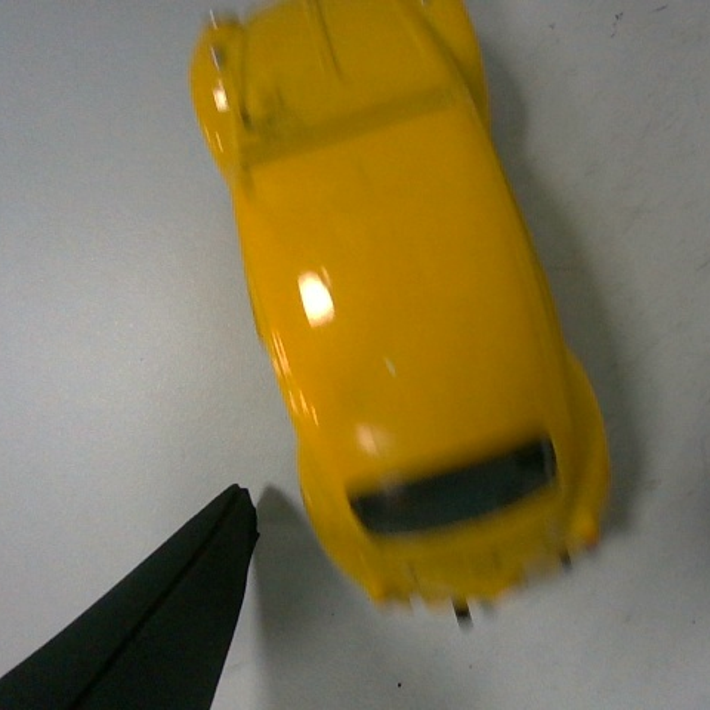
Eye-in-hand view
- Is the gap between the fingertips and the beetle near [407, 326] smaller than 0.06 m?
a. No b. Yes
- b.
